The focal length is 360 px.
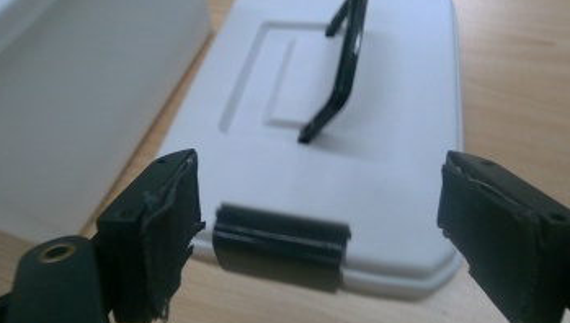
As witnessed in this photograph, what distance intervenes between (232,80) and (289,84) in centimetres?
3.9

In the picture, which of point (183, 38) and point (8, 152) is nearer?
point (8, 152)

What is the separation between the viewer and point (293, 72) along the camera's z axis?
24.5 centimetres

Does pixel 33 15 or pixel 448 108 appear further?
pixel 448 108

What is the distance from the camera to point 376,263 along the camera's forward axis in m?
0.168

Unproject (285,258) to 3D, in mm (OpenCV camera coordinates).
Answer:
(0, 48, 178)

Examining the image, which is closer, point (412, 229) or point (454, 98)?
point (412, 229)

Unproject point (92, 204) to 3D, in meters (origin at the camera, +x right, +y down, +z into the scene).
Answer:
(-0.119, 0.027, 0.220)

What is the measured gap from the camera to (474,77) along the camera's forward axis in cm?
25.2

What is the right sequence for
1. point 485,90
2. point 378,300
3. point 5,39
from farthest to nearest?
1. point 485,90
2. point 378,300
3. point 5,39

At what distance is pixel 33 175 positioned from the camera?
7.09 inches

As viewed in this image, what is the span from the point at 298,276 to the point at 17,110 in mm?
157

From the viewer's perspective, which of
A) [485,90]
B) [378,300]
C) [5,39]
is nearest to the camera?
[5,39]

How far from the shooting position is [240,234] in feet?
0.601

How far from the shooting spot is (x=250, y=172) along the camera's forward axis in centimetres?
20.2

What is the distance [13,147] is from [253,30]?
0.173 m

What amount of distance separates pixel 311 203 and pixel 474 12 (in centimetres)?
22.8

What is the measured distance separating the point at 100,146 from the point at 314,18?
0.573 feet

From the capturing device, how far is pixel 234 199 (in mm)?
193

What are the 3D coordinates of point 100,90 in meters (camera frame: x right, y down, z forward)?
(-0.107, -0.041, 0.205)

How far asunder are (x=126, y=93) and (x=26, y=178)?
0.076 meters

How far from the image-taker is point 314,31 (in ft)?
0.867

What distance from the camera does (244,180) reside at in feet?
0.654
